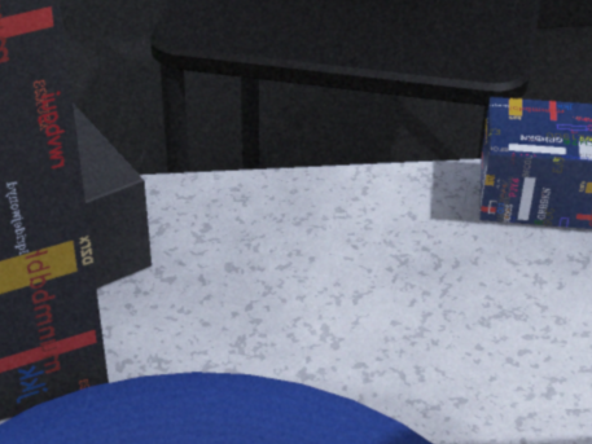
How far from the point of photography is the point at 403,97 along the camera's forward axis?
218.8 cm

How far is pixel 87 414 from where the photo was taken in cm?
48.0

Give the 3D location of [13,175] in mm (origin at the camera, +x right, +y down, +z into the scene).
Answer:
(-97, -16, 426)

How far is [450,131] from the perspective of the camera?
6.929 ft

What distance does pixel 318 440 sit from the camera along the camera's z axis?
0.47m

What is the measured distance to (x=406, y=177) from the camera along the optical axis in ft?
2.03

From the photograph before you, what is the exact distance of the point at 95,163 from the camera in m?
0.54

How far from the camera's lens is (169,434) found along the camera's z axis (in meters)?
0.48

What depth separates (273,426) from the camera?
479mm

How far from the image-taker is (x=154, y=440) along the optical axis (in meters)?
0.47
